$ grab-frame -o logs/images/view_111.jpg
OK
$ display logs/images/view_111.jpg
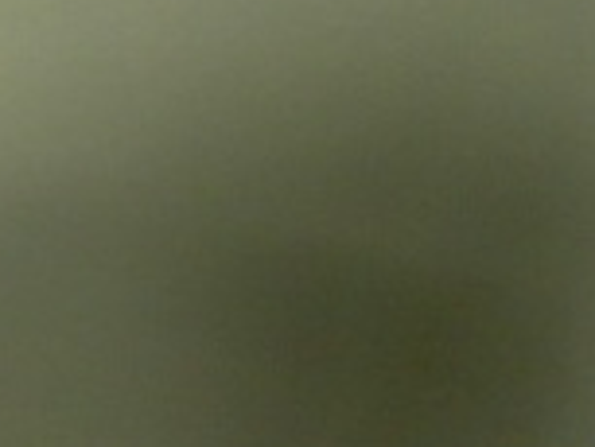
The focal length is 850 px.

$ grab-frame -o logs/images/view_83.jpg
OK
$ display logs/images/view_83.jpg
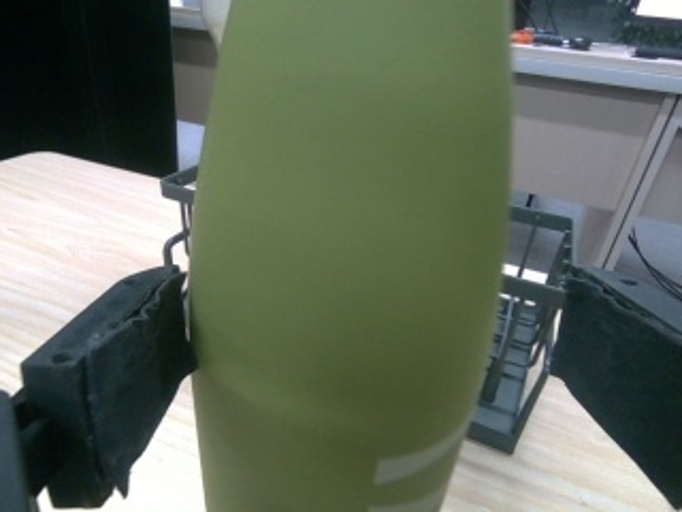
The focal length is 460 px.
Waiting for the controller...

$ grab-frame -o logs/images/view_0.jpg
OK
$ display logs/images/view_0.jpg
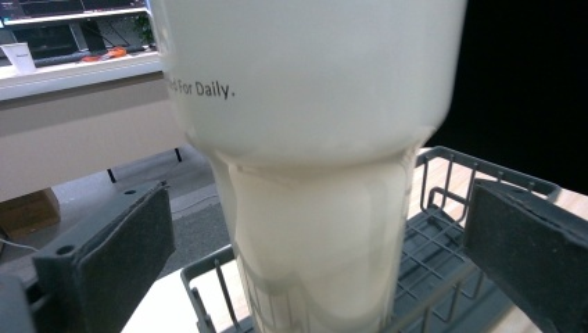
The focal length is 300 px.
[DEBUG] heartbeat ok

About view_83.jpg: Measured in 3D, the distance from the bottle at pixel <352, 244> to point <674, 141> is 157.5 cm.
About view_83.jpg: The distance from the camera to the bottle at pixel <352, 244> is 6.4 cm.
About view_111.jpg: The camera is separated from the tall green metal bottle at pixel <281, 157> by 5.3 cm.
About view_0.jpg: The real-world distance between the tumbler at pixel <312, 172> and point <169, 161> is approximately 217.4 cm.
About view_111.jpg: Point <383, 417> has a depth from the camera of 6.2 cm.
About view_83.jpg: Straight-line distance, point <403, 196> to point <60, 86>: 156.5 cm.
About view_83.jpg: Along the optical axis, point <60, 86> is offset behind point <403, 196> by 124.4 cm.
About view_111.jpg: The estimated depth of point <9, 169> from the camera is 5.2 cm.
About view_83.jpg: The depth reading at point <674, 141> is 130.1 cm.
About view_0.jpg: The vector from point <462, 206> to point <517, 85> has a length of 44.0 cm.
